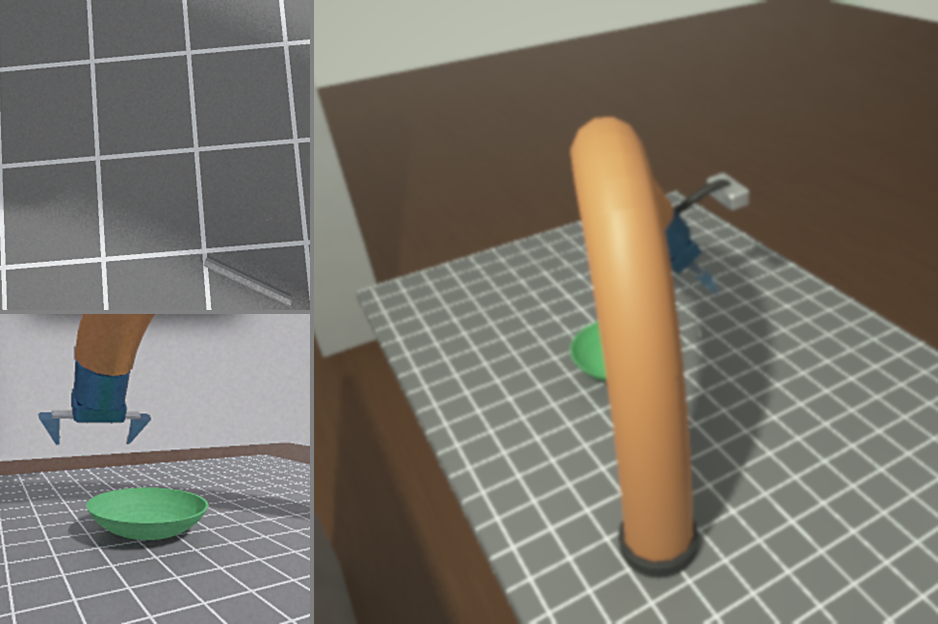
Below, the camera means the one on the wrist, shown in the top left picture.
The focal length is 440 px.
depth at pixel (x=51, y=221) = 0.225m
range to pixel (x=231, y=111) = 0.211m
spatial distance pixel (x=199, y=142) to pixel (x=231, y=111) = 0.021m
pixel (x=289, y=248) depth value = 0.204m
